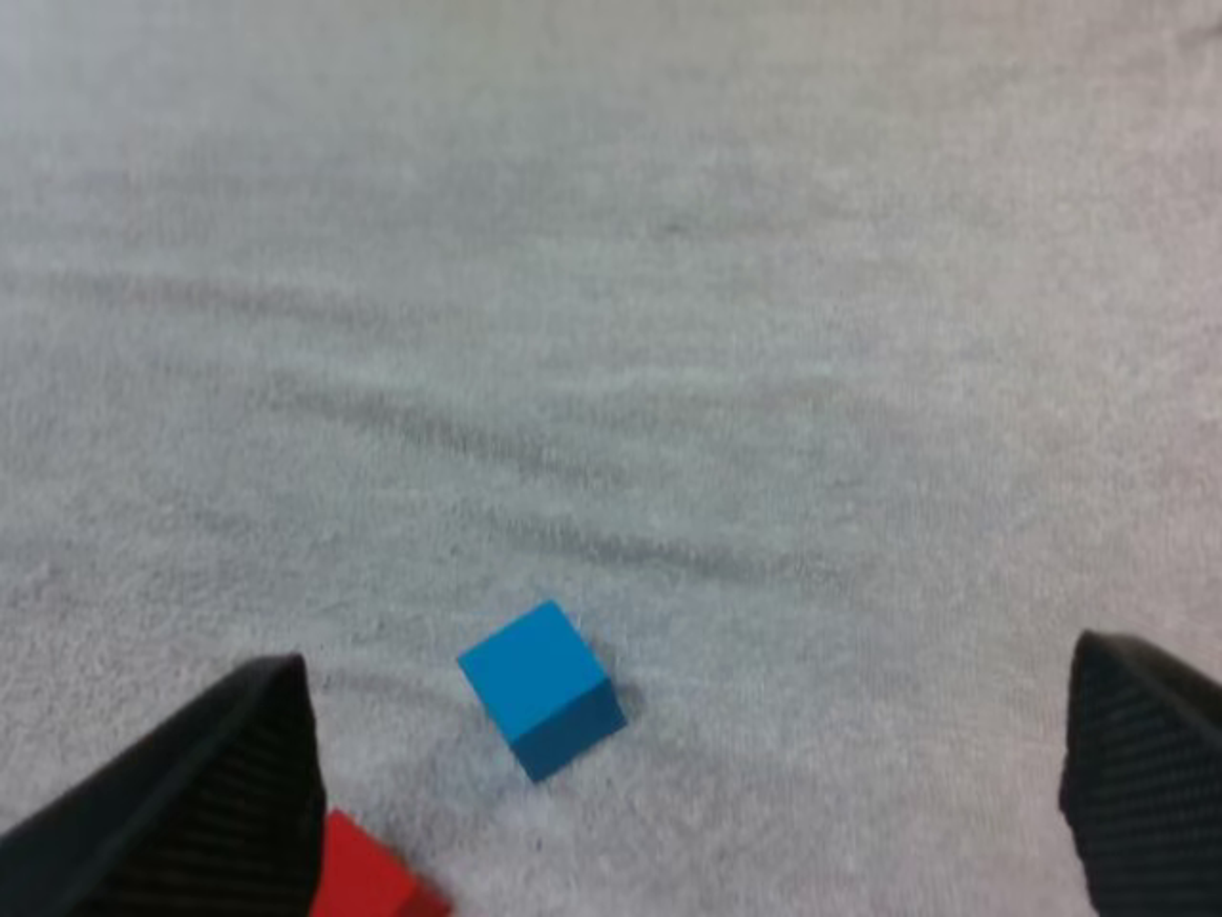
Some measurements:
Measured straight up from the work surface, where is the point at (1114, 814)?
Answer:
approx. 10.4 inches
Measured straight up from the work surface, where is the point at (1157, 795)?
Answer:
approx. 10.8 inches
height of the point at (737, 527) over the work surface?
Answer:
approx. 0.0 inches
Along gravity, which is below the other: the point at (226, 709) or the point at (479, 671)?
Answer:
the point at (479, 671)
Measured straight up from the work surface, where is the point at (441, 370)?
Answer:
approx. 0.0 inches
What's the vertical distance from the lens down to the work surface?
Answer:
approx. 14.6 inches
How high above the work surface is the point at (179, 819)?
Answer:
approx. 11.6 inches
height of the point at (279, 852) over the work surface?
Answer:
approx. 10.8 inches
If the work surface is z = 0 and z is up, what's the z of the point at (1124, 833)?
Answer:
approx. 10.5 inches
